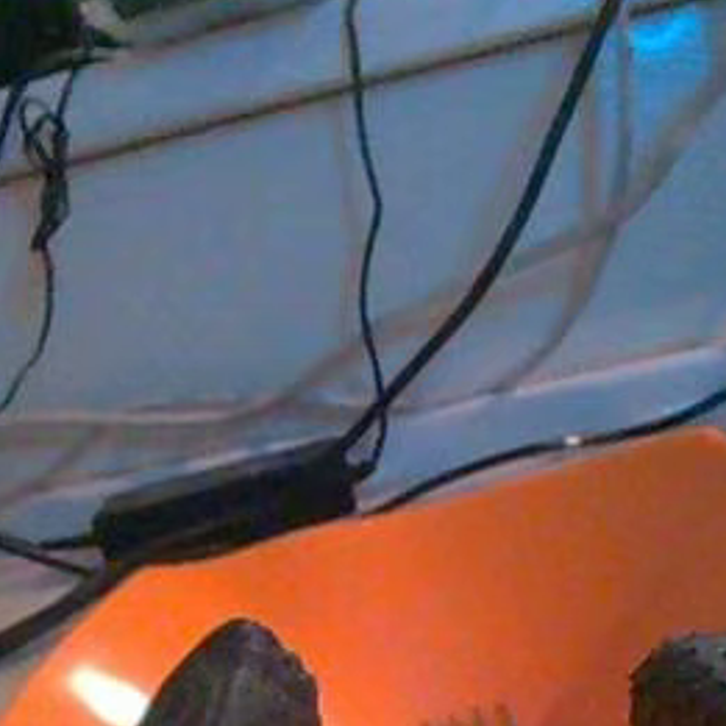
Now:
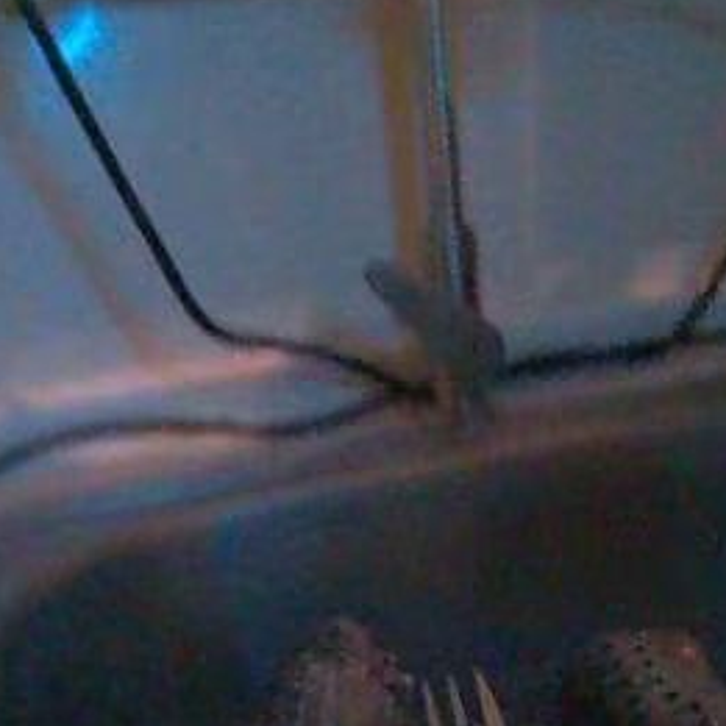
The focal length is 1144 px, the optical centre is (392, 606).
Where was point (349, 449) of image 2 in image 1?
out of view
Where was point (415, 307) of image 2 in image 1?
out of view
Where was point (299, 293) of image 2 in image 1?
out of view
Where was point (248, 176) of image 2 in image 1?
out of view
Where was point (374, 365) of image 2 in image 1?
out of view
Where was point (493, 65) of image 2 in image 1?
out of view
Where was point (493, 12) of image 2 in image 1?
out of view
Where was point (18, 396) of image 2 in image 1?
out of view
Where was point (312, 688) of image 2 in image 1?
on the gripper
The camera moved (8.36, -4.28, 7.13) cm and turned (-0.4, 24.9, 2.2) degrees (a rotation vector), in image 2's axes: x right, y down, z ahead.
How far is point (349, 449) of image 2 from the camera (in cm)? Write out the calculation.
Match in image 1: out of view, so can't triangulate
Estimated depth ≈ 52.3 cm
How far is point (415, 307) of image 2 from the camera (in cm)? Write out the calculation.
Match in image 1: out of view, so can't triangulate
Estimated depth ≈ 49.8 cm
